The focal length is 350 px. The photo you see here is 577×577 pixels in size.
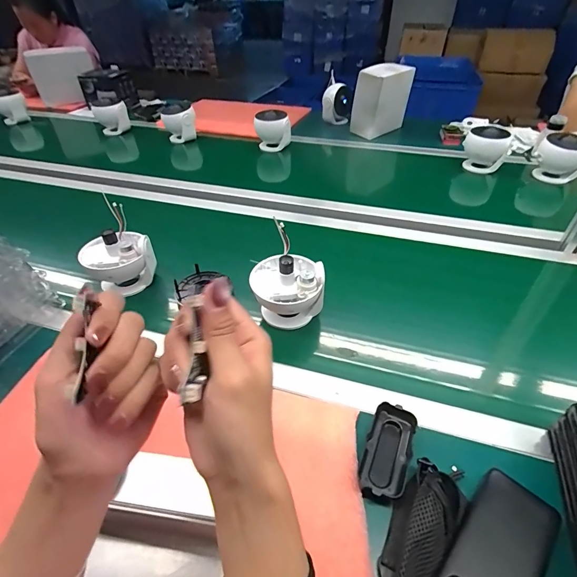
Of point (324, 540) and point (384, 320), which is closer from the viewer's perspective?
point (324, 540)

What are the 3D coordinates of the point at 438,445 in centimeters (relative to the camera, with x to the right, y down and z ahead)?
(18.6, 19.5, 43.5)

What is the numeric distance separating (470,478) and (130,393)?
40.2cm

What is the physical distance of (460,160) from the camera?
1.088 meters

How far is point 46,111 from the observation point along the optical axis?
163.8 cm

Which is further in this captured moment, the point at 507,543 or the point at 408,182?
the point at 408,182

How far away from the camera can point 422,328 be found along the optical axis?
1013 millimetres

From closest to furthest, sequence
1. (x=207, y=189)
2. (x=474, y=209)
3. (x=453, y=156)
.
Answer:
(x=207, y=189) < (x=453, y=156) < (x=474, y=209)

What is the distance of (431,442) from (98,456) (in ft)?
1.244

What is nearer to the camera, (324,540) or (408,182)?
(324,540)

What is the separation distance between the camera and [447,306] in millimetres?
950

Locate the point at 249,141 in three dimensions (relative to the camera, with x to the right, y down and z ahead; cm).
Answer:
(-14.4, -53.9, 128.2)

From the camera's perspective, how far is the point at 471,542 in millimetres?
346

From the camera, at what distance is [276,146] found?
3.936 feet

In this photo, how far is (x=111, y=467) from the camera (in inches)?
8.79

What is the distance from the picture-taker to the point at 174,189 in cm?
100.3

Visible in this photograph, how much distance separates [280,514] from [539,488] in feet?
1.191

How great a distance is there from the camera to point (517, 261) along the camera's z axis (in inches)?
31.63

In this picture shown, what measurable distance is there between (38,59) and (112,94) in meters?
0.326

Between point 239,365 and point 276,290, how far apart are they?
0.368m

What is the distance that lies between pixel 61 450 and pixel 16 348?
18.39 inches

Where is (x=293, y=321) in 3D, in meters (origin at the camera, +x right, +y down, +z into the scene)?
(0.009, 0.057, 0.601)

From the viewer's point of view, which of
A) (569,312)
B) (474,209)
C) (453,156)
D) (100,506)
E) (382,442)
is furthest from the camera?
(474,209)
